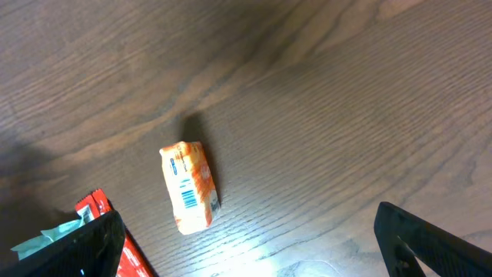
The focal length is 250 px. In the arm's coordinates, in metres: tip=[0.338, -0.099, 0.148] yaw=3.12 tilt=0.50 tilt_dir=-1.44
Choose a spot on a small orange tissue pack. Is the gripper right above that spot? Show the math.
Small orange tissue pack: pixel (190, 185)
Spot straight below the gripper: (257, 181)
Gap right in the picture ~ -0.053 m
Gap up in the picture ~ 0.002 m
Picture right, in the arm's axes = (cos(yaw), sin(yaw)) = (cos(3.12), sin(3.12)) = (-1.000, 0.022)
Picture up, in the arm's axes = (-sin(yaw), cos(yaw)) = (-0.022, -1.000)
Move = gap right * picture right + gap up * picture up = -0.053 * (-1.000, 0.022) + 0.002 * (-0.022, -1.000) = (0.053, -0.003) m
New position = tip + move = (0.338, -0.099) + (0.053, -0.003) = (0.391, -0.102) m
Distance to move = sqrt(0.053**2 + (-0.003)**2) = 0.053 m
Lined up (within 0.02 m)? 0.053 >= 0.02, so no
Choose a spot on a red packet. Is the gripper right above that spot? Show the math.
Red packet: pixel (93, 206)
Spot straight below the gripper: (257, 181)
Gap right in the picture ~ -0.175 m
Gap up in the picture ~ -0.030 m
Picture right, in the arm's axes = (cos(yaw), sin(yaw)) = (cos(3.12), sin(3.12)) = (-1.000, 0.022)
Picture up, in the arm's axes = (-sin(yaw), cos(yaw)) = (-0.022, -1.000)
Move = gap right * picture right + gap up * picture up = -0.175 * (-1.000, 0.022) + (-0.030) * (-0.022, -1.000) = (0.176, 0.026) m
New position = tip + move = (0.338, -0.099) + (0.176, 0.026) = (0.514, -0.073) m
Distance to move = sqrt(0.176**2 + 0.026**2) = 0.178 m
Lined up (within 0.02 m)? 0.178 >= 0.02, so no
